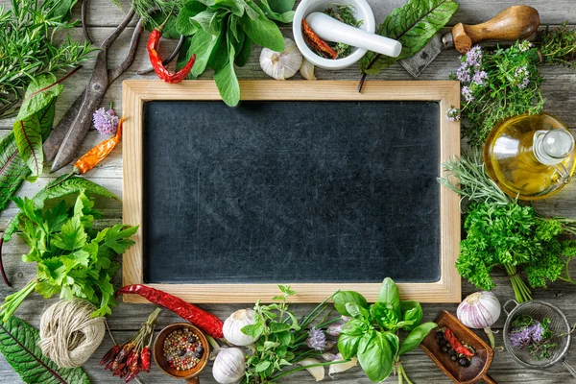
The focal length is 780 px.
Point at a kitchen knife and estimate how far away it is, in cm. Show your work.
Position in the image: (475, 35)
Edges: (400, 63), (537, 13)
Size in pixels = √((537 - 400)² + (63 - 13)²) = 146 px
Physical size ≈ 17.2 cm
Distance from the camera = focal length · physical size / size in pixels = 780 · 17.2 / 146 = 91.9 cm
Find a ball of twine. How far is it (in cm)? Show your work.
Position in the image: (70, 332)
Edges: (57, 364), (84, 300)
Size in pixels = √((84 - 57)² + (364 - 300)²) = 69 px
Physical size ≈ 8.0 cm
Distance from the camera = focal length · physical size / size in pixels = 780 · 8.0 / 69 = 90.4 cm
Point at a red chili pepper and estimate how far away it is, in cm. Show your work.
Position in the image: (179, 308)
Edges: (127, 285), (223, 333)
Size in pixels = √((223 - 127)² + (333 - 285)²) = 107 px
Physical size ≈ 12.8 cm
Distance from the camera = focal length · physical size / size in pixels = 780 · 12.8 / 107 = 93.3 cm
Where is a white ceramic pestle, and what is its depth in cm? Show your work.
Position in the image: (351, 35)
Edges: (306, 19), (400, 51)
Size in pixels = √((400 - 306)² + (51 - 19)²) = 99 px
Physical size ≈ 11.2 cm
Distance from the camera = focal length · physical size / size in pixels = 780 · 11.2 / 99 = 88.2 cm
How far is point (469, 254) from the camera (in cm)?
89.6
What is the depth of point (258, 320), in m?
0.894
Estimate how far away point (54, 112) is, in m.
0.952
